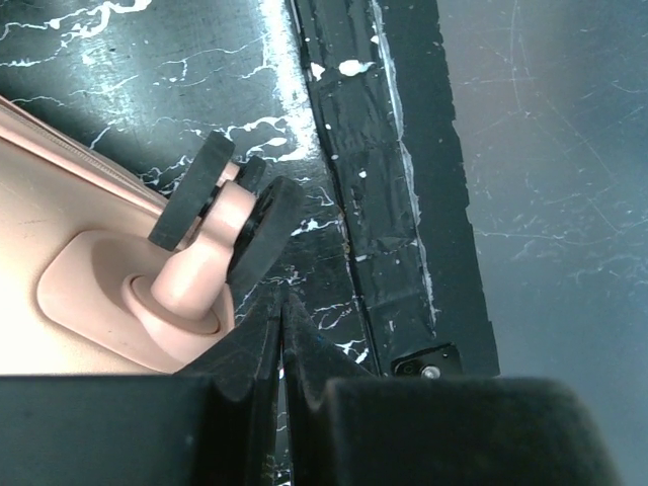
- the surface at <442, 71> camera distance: 39.2 cm
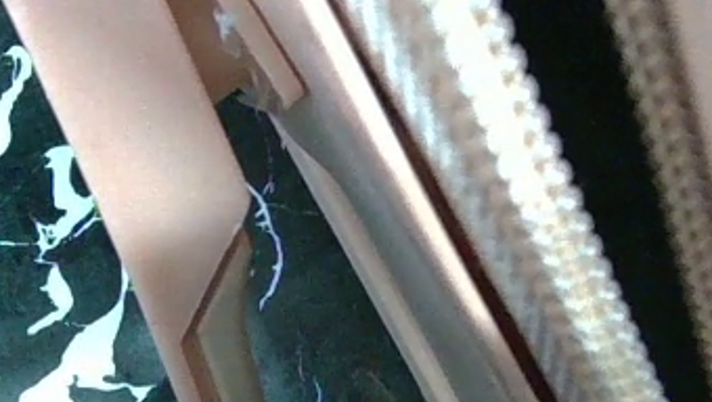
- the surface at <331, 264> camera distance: 18.6 cm
